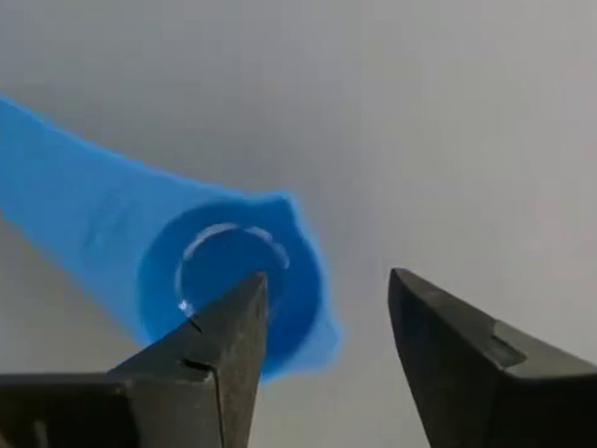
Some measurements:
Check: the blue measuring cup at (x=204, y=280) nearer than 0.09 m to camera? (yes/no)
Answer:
No.
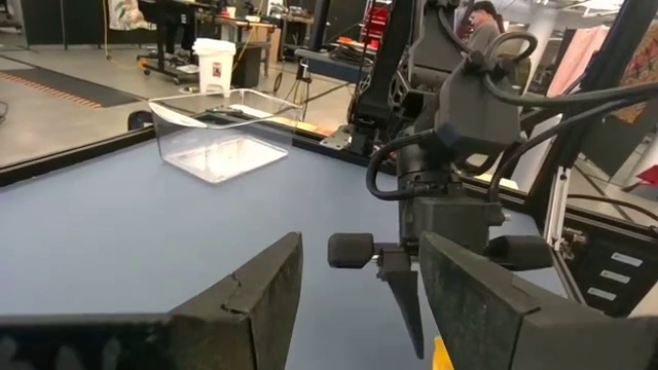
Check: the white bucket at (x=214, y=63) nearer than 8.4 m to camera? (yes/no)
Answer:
Yes.
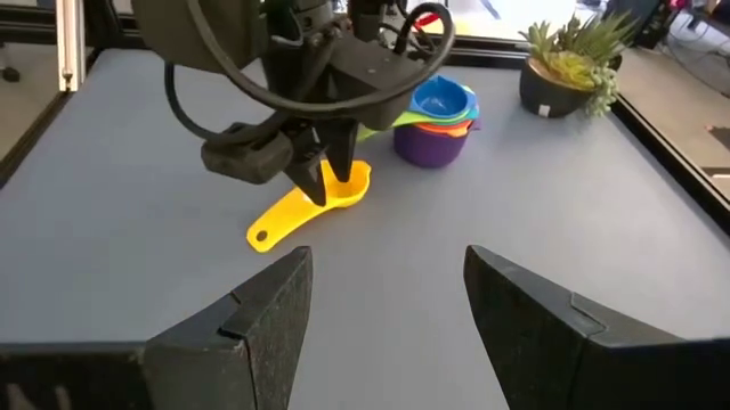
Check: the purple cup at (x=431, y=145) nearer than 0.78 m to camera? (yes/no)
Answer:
Yes.
